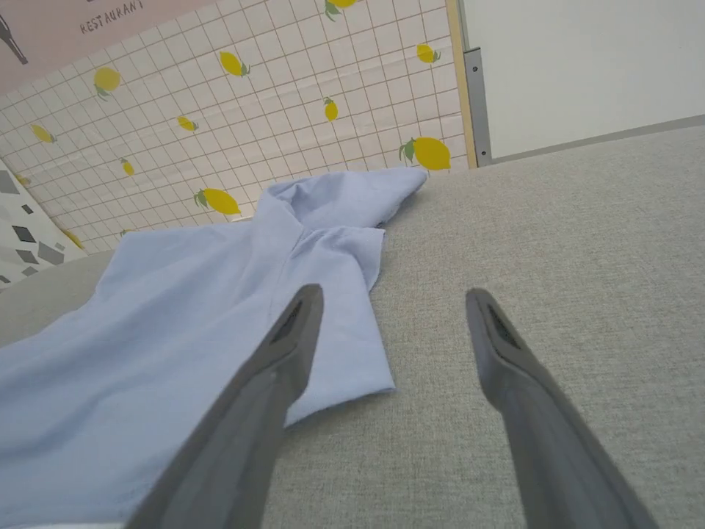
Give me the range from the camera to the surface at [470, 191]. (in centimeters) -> 32.3 cm
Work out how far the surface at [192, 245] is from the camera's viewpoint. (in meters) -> 0.360 m
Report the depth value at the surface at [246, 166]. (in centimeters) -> 94.8 cm
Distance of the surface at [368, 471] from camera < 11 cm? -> no
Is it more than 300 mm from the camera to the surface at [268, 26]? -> yes
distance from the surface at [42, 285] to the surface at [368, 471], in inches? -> 19.4 in
